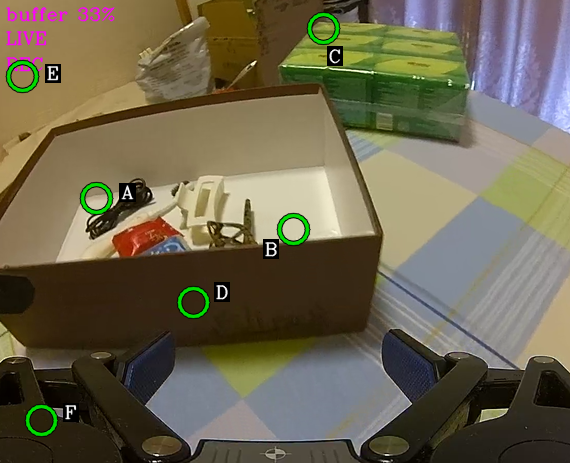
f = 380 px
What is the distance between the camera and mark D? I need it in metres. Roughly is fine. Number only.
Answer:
0.27
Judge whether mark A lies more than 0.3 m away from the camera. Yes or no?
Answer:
yes
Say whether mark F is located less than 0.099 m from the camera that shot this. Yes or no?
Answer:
yes
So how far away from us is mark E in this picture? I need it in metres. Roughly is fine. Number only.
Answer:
1.15
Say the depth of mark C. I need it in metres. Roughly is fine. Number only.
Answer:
0.60
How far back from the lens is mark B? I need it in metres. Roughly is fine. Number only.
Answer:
0.40
